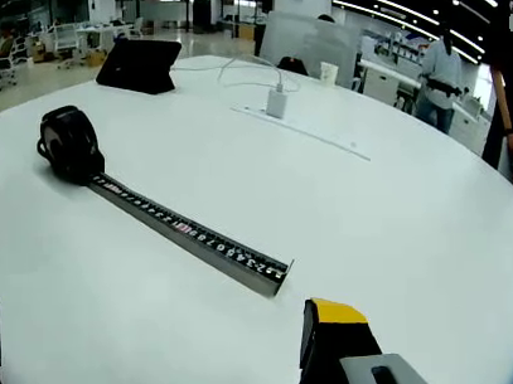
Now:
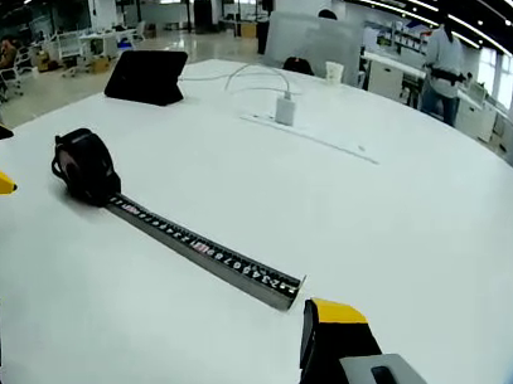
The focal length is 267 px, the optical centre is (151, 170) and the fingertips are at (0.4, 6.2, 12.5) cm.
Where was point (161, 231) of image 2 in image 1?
[144, 210]
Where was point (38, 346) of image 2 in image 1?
[19, 329]
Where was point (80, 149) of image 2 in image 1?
[64, 124]
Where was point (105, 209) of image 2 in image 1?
[86, 188]
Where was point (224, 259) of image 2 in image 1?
[208, 241]
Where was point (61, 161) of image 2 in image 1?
[45, 139]
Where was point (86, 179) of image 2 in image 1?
[68, 155]
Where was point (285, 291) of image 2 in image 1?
[271, 276]
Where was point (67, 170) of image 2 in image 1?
[51, 147]
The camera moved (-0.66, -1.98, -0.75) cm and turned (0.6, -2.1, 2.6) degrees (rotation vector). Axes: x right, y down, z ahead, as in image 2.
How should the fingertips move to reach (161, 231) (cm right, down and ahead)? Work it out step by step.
Same point in image 1: (144, 210)
Lens distortion: small
Without the rotation = (144, 210) rotated by (-0.6, 2.1, -2.6) degrees = (156, 213)
Shift in y = 213 − 231 = -18 px
Pixels from centre = 213 − 170 = 43 px
Depth = (focal length × move down − pixels from centre × move ahead) ÷ shift = (267 × (-1.98) − 43 × (-0.75)) ÷ (-18) = (-528.66 − (-32.25)) ÷ (-18) = -496.41 ÷ (-18) = 27.6 cm
Right of the camera = (x − centre x) × depth ÷ focal length = (161 − 151) × 27.6 ÷ 267 = 1.0 cm
Down from the camera = (y − centre y) × depth ÷ focal length = (231 − 170) × 27.6 ÷ 267 = 6.3 cm
Offset = (right, down, depth) − fingertips = (1.0, 6.3, 27.6) − (0.4, 6.2, 12.5) = (0.6, 0.1, 15.1) cm
Between the fingers? no
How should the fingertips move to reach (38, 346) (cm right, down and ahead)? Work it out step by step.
Same point in image 1: (19, 329)
Lens distortion: too large to triangulate
Depth ≈ 17.4 cm
Right of the camera ≈ -9.5 cm
Down from the camera ≈ 14.8 cm
Offset = (right, down, depth) − fingertips = (-9.5, 14.8, 17.4) − (0.4, 6.2, 12.5) = (-9.9, 8.6, 4.9) cm
Between the fingers? no
